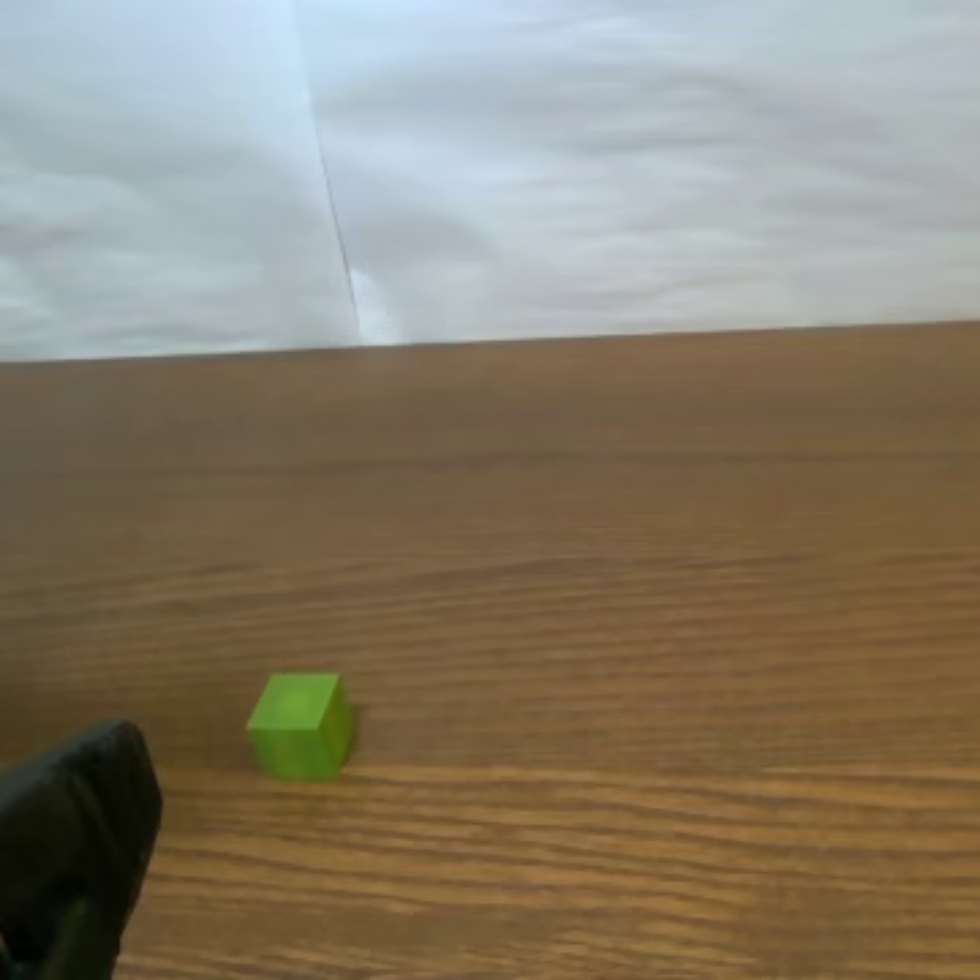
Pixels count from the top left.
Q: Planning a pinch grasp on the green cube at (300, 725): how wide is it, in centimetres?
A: Best guess: 3.7 cm.
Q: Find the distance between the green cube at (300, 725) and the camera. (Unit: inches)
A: The green cube at (300, 725) sits about 12.1 in away.
